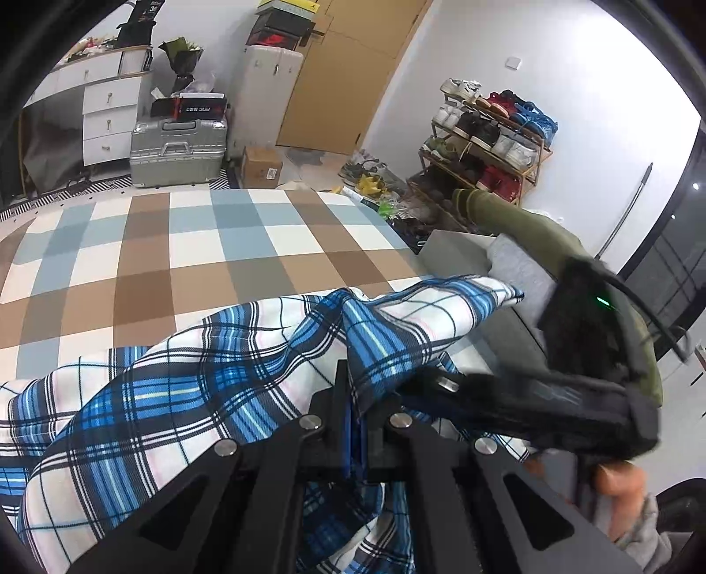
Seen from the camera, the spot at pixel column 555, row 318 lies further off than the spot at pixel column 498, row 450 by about 5.2 cm.
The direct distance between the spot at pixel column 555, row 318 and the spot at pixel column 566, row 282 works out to 2.2 cm.
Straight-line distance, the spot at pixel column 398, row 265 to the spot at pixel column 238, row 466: 33.3 cm.
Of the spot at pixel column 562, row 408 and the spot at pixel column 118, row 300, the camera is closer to the spot at pixel column 562, row 408.
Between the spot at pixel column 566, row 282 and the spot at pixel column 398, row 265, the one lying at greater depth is the spot at pixel column 398, row 265.
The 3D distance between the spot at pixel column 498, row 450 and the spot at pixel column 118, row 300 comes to 27.3 cm.
